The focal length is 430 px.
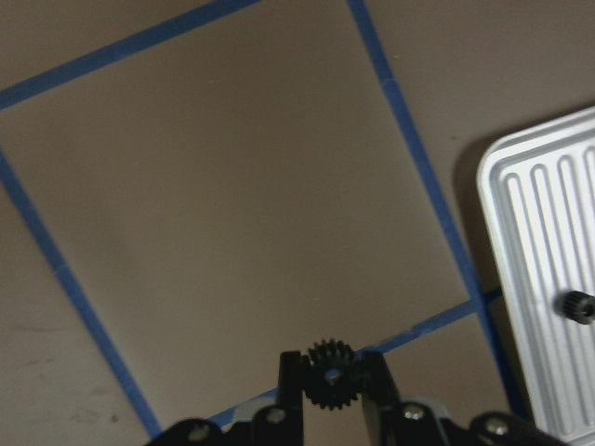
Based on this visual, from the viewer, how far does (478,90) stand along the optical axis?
278 millimetres

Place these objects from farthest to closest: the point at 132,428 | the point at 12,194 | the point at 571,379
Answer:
1. the point at 571,379
2. the point at 132,428
3. the point at 12,194

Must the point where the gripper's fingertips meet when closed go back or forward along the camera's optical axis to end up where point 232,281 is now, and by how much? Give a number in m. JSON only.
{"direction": "forward", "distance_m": 0.120}

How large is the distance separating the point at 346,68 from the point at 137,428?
272mm

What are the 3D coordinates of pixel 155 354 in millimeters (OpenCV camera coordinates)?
(-94, 86, 282)

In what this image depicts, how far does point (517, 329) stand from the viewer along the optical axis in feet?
0.983

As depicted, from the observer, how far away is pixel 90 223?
265mm

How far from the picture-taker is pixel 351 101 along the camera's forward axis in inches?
10.66

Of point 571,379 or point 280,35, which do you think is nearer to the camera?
point 280,35

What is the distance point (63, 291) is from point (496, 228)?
11.15 inches

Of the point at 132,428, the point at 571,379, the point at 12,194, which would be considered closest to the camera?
the point at 12,194

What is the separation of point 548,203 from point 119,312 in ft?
0.960

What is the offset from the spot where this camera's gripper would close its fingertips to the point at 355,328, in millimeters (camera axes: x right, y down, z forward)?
(26, 14, 134)

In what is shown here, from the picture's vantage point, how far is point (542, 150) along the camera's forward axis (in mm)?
287

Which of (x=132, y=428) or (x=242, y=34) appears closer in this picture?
(x=242, y=34)

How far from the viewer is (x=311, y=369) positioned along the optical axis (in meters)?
0.141

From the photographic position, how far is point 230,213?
27.3 centimetres

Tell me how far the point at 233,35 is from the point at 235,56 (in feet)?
0.038

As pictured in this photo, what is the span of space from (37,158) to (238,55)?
0.134 meters

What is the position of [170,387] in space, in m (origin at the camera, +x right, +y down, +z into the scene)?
(-0.085, 0.109, 0.286)

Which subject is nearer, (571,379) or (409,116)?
(409,116)

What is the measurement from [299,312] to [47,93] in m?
0.203

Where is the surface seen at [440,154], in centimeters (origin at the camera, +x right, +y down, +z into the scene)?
(9.2, -4.5, 28.2)

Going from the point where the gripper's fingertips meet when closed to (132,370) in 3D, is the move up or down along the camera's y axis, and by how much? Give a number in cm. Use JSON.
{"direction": "down", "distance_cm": 3.9}

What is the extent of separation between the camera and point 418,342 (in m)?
0.300

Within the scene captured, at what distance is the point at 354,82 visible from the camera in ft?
0.884

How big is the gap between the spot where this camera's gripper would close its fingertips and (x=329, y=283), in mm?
129
